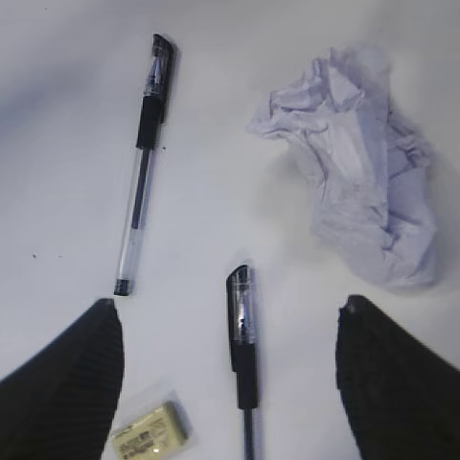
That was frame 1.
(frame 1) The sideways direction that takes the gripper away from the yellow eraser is right.
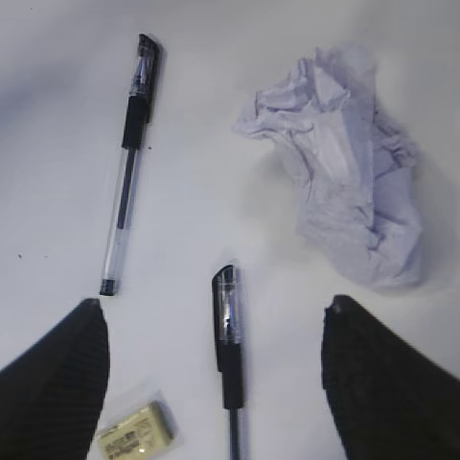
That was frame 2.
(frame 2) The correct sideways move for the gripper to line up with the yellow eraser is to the left.
